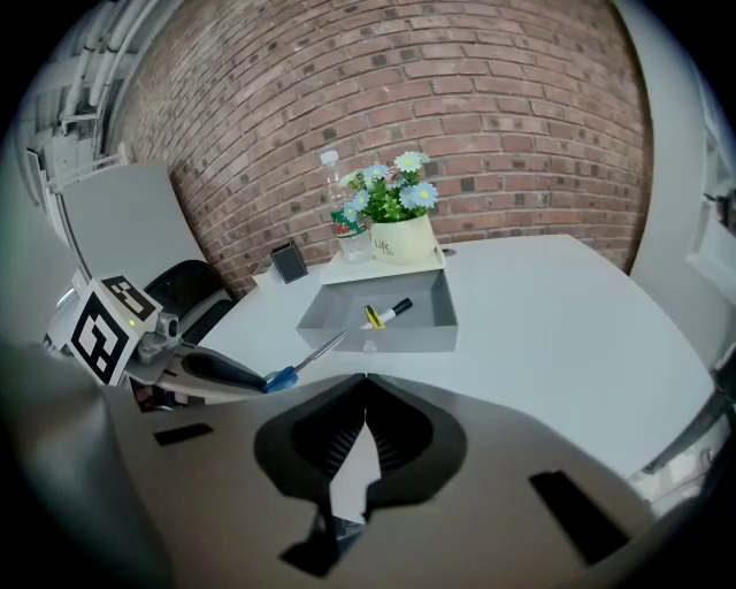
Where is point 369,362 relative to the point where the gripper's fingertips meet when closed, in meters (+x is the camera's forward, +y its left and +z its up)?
(0.143, -0.007, -0.056)

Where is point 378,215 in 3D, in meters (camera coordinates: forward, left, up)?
(0.291, -0.016, 0.131)

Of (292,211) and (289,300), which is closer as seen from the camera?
(289,300)

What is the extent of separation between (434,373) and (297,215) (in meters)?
0.625

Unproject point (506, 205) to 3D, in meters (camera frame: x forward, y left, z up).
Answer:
(0.428, -0.428, 0.267)

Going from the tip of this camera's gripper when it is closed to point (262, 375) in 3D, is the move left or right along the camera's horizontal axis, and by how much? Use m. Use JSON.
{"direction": "left", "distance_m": 0.191}

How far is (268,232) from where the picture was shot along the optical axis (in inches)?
24.51

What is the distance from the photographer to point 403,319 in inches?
11.70

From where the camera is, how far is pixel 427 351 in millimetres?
235

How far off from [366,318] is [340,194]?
235 mm

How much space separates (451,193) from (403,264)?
33.4 cm

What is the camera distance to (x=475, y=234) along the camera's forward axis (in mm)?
503

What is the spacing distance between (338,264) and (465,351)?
310mm

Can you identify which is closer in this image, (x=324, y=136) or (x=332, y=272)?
(x=332, y=272)

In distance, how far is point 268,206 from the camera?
0.559 metres

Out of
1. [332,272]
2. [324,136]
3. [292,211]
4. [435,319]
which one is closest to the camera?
[435,319]

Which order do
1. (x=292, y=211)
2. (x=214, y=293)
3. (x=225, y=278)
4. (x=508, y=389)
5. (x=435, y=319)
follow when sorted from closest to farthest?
(x=508, y=389), (x=435, y=319), (x=292, y=211), (x=214, y=293), (x=225, y=278)

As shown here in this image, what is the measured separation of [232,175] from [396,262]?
2.363 ft

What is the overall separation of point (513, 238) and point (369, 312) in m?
0.513

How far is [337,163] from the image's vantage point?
282 mm

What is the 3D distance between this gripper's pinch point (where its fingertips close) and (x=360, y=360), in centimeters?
16.0

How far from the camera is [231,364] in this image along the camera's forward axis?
0.160m

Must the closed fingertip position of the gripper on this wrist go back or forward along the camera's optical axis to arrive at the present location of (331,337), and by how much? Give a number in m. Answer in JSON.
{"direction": "forward", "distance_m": 0.151}

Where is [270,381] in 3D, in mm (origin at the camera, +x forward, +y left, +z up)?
(163, 109, -100)

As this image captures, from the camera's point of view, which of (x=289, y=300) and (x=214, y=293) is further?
(x=214, y=293)

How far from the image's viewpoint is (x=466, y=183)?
16.74 inches

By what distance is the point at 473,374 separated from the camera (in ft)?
0.623
